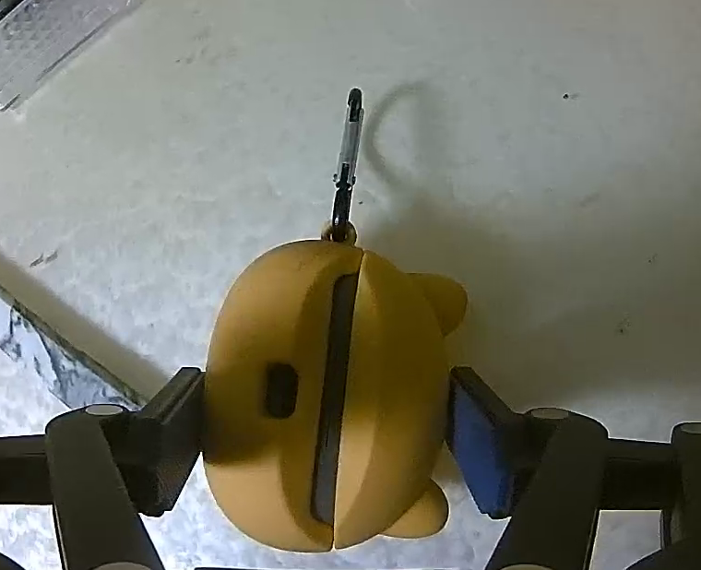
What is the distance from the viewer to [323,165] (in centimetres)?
19.2

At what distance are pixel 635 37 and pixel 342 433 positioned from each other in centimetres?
13.5

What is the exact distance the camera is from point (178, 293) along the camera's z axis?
7.77 inches

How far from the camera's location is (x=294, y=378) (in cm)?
12.3

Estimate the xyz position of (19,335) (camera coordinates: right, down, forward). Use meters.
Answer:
(-0.102, 0.017, 0.198)

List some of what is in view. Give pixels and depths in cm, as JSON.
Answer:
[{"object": "marbled strip", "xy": [29, 326], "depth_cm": 19.7}, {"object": "tan bear-shaped earbud case", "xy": [325, 397], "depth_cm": 12.4}, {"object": "pale table", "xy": [566, 20], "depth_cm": 17.9}]

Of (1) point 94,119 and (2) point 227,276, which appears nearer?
(2) point 227,276

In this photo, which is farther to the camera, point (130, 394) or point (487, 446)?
point (130, 394)

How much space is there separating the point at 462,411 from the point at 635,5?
13.1cm

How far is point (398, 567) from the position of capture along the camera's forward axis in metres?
0.169

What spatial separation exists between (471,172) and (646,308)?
0.190 ft

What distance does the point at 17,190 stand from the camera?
0.221 metres

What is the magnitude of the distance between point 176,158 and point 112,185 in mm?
25

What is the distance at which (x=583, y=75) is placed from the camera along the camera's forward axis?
0.577ft

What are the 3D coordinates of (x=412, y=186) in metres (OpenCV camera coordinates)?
(0.017, -0.026, 0.184)

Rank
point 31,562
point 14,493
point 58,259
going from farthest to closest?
point 58,259 → point 31,562 → point 14,493

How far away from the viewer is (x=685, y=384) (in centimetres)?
15.7

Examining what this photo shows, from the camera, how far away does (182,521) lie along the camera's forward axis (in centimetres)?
18.5
